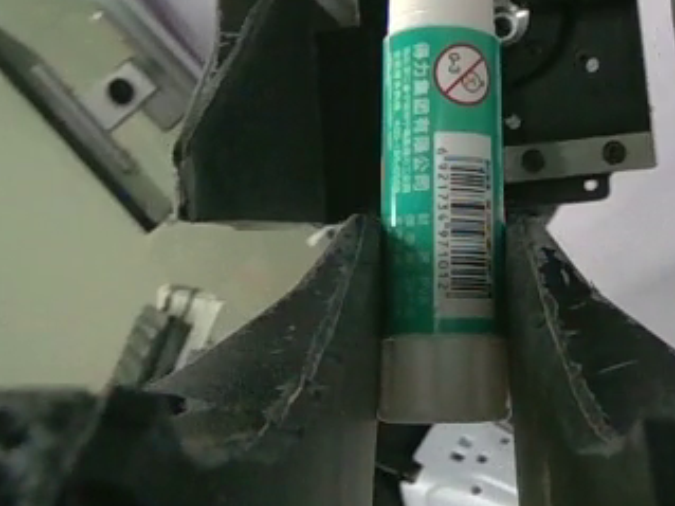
Jaw opening for the green printed label in cm? Round it.
Answer: Around 2 cm, I'd say.
I need the length of the green printed label. Give it in cm. Round it.
Answer: Roughly 5 cm at its longest.
Report the depth value at the glue stick. Give it in cm. Round it.
Answer: It's about 13 cm away.
